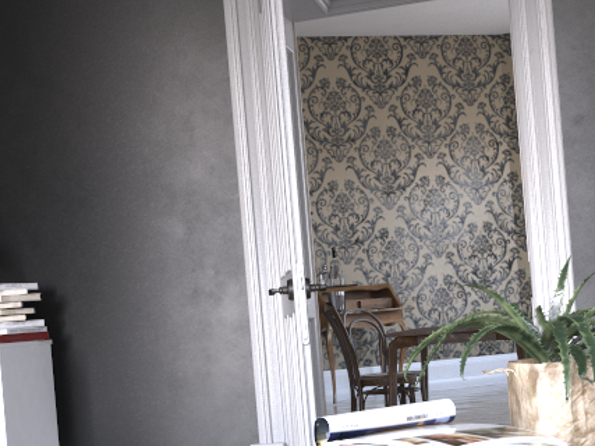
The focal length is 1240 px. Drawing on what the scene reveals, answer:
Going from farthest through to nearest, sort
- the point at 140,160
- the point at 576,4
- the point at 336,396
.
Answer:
1. the point at 336,396
2. the point at 140,160
3. the point at 576,4

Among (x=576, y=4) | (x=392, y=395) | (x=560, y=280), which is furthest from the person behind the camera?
(x=392, y=395)

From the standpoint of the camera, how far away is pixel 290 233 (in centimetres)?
449

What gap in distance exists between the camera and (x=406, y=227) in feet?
45.2

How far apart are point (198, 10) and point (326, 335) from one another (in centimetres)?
715

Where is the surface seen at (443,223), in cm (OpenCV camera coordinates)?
(160, 2, 1396)

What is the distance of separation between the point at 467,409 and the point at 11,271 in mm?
5920

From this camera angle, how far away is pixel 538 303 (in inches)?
209

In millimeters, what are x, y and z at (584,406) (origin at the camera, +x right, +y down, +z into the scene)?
(514, 331, 2269)

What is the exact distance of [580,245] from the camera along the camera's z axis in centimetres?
530

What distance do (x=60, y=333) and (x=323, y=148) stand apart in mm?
7969

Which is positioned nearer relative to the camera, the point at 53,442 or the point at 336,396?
the point at 53,442

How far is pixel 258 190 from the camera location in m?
5.59

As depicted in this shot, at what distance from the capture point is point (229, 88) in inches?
223

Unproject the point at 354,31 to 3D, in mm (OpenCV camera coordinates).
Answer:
(587, -2021, 13557)

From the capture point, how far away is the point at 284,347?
553 cm

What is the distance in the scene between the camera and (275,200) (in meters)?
5.46

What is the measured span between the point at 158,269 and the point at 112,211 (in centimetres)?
36

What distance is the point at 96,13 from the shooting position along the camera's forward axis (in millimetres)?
5814

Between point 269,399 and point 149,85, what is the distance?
1.54 meters

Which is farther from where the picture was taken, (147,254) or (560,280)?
(147,254)

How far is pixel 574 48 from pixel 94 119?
2.14 m

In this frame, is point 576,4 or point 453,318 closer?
point 576,4
